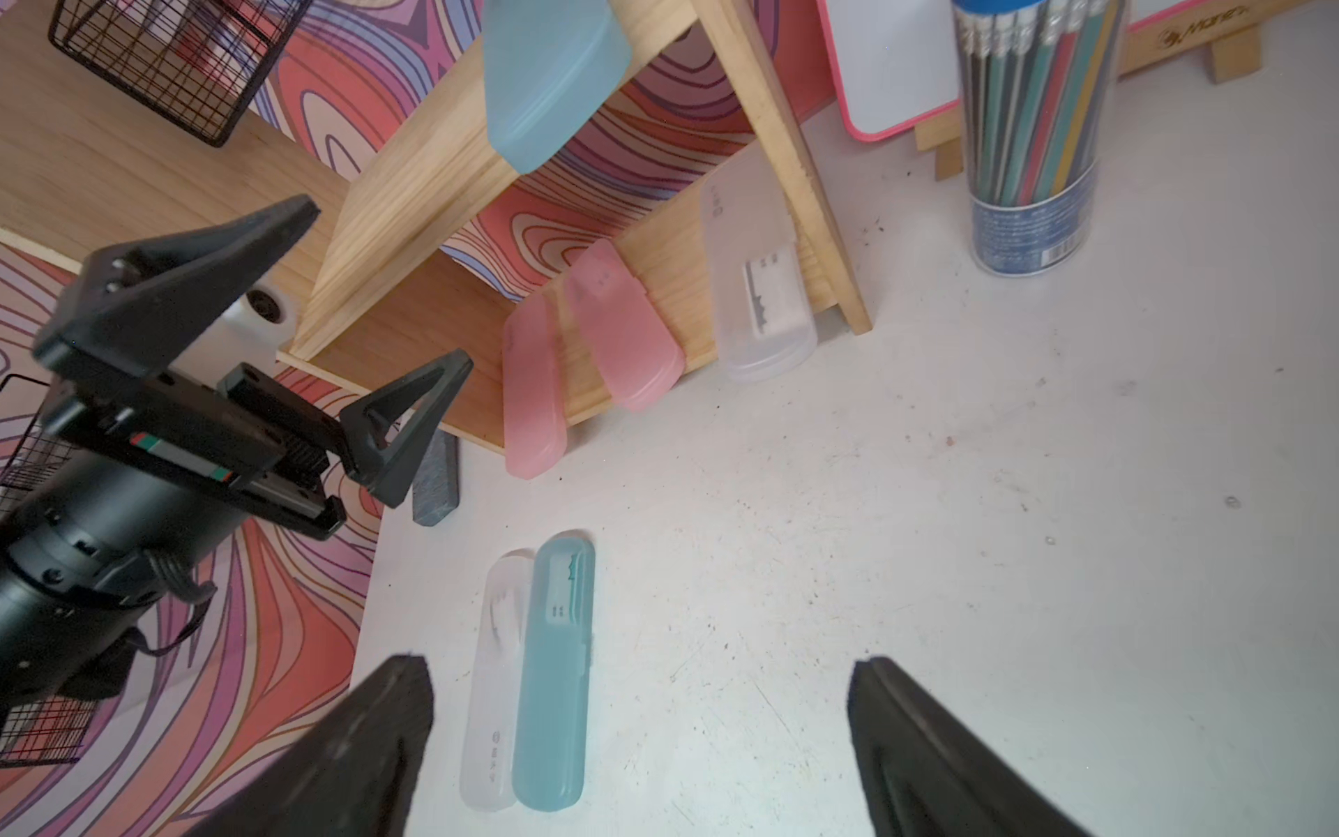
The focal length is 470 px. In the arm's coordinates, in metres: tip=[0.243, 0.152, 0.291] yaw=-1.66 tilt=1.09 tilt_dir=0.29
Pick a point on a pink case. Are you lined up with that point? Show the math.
Pink case: pixel (634, 350)
Where the gripper would land, going straight down: (905, 695)
Gap right in the picture ≈ -0.156 m
Gap up in the picture ≈ 0.262 m
Picture right, in the arm's axes = (cos(yaw), sin(yaw)) = (cos(-1.66), sin(-1.66)) = (-0.089, -0.996)
Picture up, in the arm's axes = (-sin(yaw), cos(yaw)) = (0.996, -0.089)
Move = gap right × picture right + gap up × picture up = -0.156 × (-0.089, -0.996) + 0.262 × (0.996, -0.089) = (0.275, 0.132) m
Goal = tip + move = (0.243, 0.152) + (0.275, 0.132) = (0.518, 0.284) m
Length of the move = √(0.275² + 0.132²) = 0.305 m
Lined up (within 0.02 m)? 0.305 ≥ 0.02, so no
